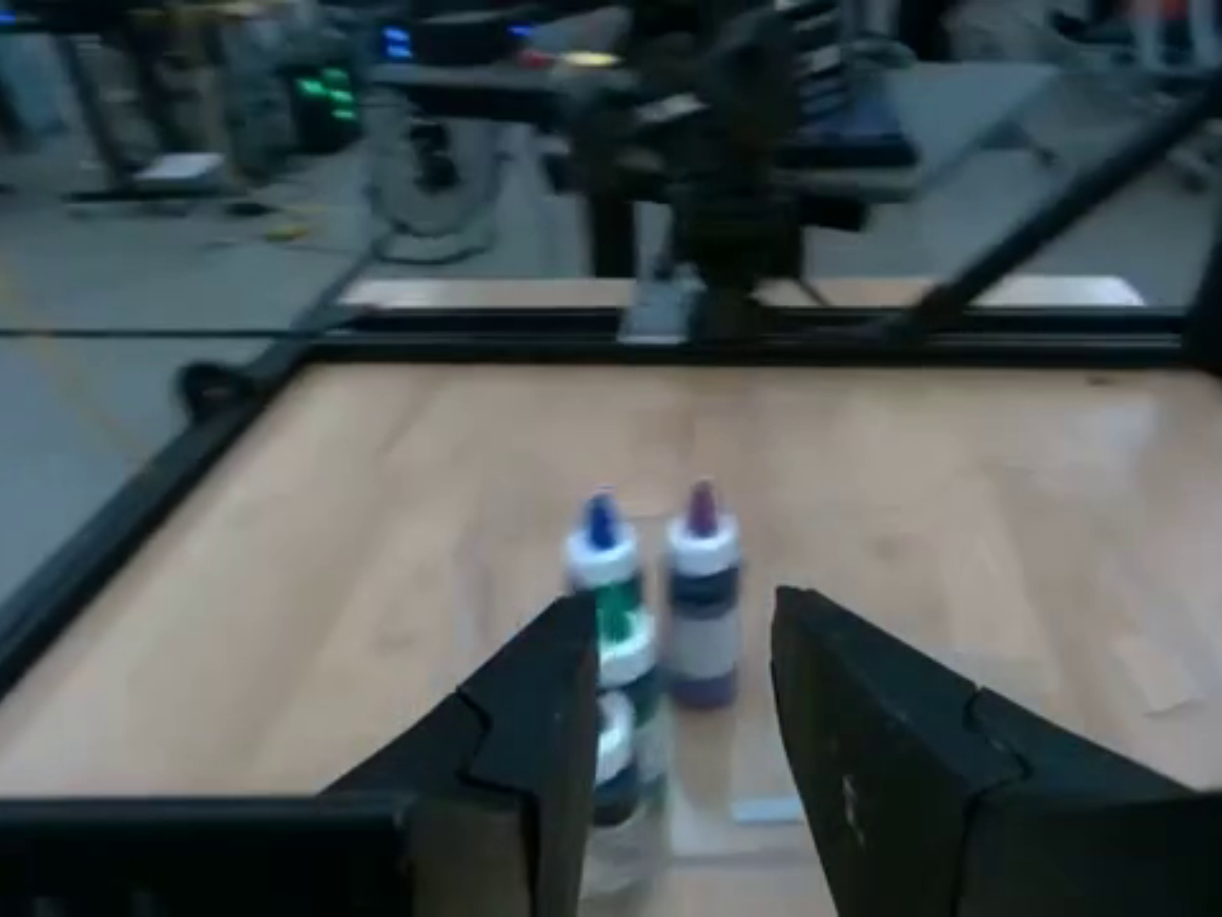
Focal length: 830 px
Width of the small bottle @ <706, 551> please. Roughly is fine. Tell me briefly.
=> Edge to edge, the small bottle @ <706, 551> spans 1 in.
